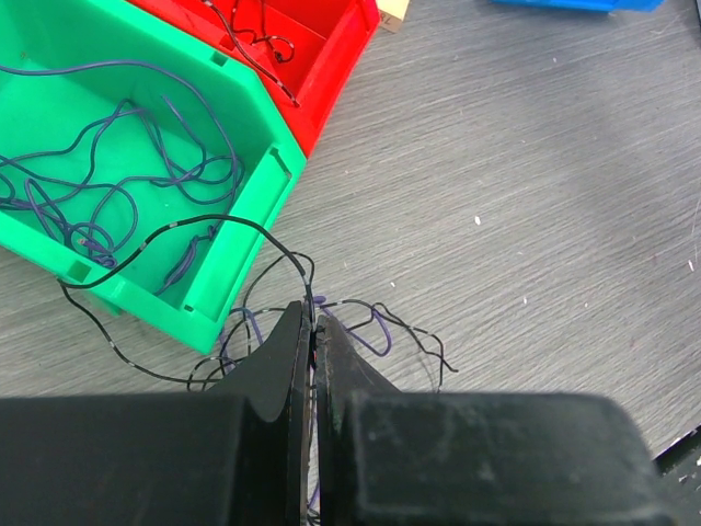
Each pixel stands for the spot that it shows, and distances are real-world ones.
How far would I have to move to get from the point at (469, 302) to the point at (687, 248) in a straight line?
Around 20.6 cm.
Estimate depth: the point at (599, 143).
Around 38.7 cm.
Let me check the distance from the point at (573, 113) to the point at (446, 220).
Around 16.0 cm.
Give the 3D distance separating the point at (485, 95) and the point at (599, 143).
Around 10.4 cm.
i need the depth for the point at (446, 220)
Around 32.1 cm.
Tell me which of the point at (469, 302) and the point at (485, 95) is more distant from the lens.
The point at (485, 95).
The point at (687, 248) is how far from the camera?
Around 38.4 cm.
